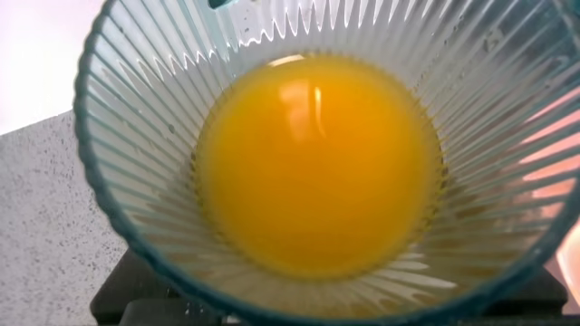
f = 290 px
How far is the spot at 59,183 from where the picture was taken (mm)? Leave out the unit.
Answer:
339
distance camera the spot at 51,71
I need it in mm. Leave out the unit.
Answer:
327
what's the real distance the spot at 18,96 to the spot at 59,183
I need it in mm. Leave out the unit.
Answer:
115
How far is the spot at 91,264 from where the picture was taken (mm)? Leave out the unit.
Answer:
294
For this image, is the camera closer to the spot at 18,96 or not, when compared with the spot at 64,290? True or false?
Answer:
False.
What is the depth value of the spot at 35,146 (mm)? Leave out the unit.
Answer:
368
